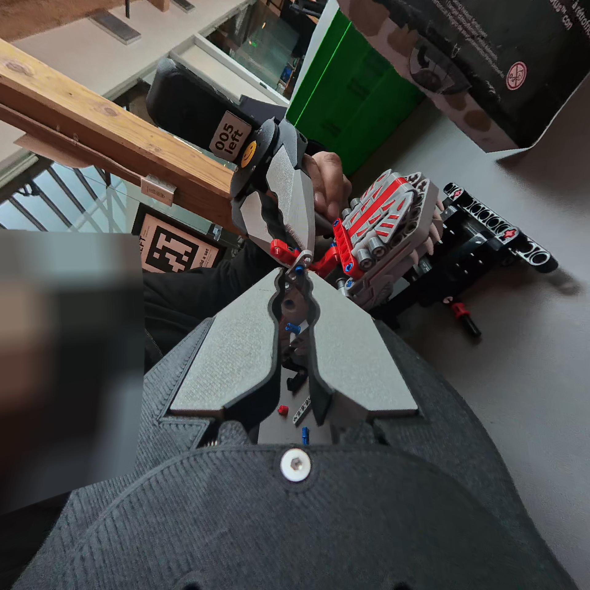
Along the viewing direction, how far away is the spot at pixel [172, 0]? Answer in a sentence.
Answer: Judging by eye, the spot at pixel [172, 0] is 422 centimeters from the camera.
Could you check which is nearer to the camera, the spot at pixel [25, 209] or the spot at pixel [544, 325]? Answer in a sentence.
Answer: Comparing how far the spot at pixel [25, 209] and the spot at pixel [544, 325] are from the camera, the nearer is the spot at pixel [544, 325].
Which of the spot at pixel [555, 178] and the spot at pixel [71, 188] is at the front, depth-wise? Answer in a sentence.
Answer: Of the two, the spot at pixel [555, 178] and the spot at pixel [71, 188], the one nearest the camera is the spot at pixel [555, 178].
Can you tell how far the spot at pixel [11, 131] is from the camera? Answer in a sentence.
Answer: The camera's distance to the spot at pixel [11, 131] comes out to 205 centimeters.
